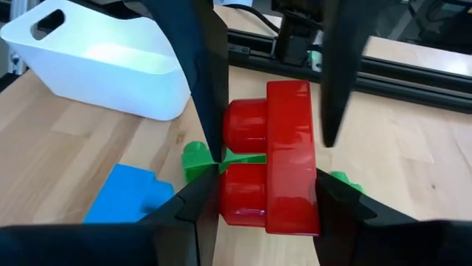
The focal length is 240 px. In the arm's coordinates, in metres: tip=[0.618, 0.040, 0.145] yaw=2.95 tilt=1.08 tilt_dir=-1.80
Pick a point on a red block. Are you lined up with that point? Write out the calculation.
Red block: pixel (268, 196)
Spot straight below the gripper: (260, 174)
Gap right in the picture ≈ -0.001 m
Gap up in the picture ≈ -0.017 m
Picture right, in the arm's axes = (cos(yaw), sin(yaw)) = (cos(2.95), sin(2.95)) = (-0.982, 0.190)
Picture up, in the arm's axes = (-sin(yaw), cos(yaw)) = (-0.190, -0.982)
Move = gap right × picture right + gap up × picture up = -0.001 × (-0.982, 0.190) + (-0.017) × (-0.190, -0.982) = (0.004, 0.017) m
Goal = tip + move = (0.618, 0.040) + (0.004, 0.017) = (0.622, 0.057) m
Length of the move = √(0.004² + 0.017²) = 0.017 m
Lined up (within 0.02 m)? 0.017 < 0.02, so yes
